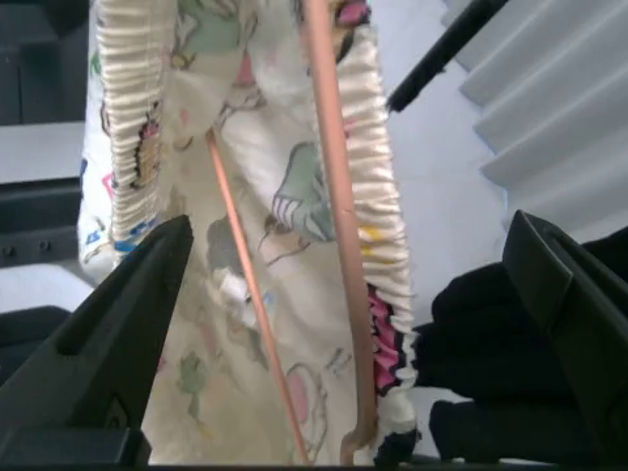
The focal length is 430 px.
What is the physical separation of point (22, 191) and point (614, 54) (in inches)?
57.77

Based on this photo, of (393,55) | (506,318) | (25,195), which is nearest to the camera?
(25,195)

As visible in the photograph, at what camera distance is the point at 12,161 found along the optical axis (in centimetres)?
32.6

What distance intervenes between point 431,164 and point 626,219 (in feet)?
2.010

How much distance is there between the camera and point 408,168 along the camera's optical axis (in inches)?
57.89

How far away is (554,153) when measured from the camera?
139.7 centimetres

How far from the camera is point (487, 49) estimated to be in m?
1.625

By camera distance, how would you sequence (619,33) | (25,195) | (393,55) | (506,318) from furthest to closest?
(393,55), (619,33), (506,318), (25,195)

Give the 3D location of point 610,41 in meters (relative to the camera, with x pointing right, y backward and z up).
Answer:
(0.849, -1.185, 0.557)

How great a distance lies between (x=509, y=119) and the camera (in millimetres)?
1530

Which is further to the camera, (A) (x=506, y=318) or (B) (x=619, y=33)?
(B) (x=619, y=33)

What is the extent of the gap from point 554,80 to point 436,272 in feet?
2.408

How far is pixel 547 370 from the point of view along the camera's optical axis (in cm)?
47.8

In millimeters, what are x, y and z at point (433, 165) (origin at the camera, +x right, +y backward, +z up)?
(431, -1518, 253)

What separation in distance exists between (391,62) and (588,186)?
0.814 metres

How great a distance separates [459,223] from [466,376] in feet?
3.165

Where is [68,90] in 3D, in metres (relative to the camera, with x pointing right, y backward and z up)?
(-0.208, -0.356, 0.123)

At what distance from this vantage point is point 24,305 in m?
0.313

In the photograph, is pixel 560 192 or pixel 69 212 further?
pixel 560 192

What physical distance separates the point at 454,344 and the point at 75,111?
575 millimetres

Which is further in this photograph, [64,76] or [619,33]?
[619,33]

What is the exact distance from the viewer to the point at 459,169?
155.9 cm

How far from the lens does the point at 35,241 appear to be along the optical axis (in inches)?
13.27
